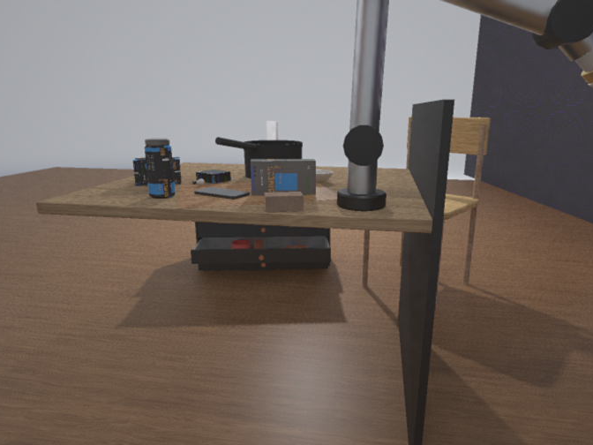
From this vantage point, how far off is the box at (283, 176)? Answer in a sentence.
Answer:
The camera is 107.9 cm from the box at (283, 176).
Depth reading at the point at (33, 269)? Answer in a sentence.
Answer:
The point at (33, 269) sits about 236.9 cm away.
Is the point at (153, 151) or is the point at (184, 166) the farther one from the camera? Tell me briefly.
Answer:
The point at (184, 166).
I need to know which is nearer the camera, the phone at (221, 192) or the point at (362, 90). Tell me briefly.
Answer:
Should be the point at (362, 90).
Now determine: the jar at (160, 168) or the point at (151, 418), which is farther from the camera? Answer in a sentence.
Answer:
It's the point at (151, 418).
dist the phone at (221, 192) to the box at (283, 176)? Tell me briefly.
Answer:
Around 16.9 cm.
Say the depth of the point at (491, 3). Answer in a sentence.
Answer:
The depth is 78.8 cm.
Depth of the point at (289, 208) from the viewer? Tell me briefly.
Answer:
Roughly 92.0 cm from the viewpoint.
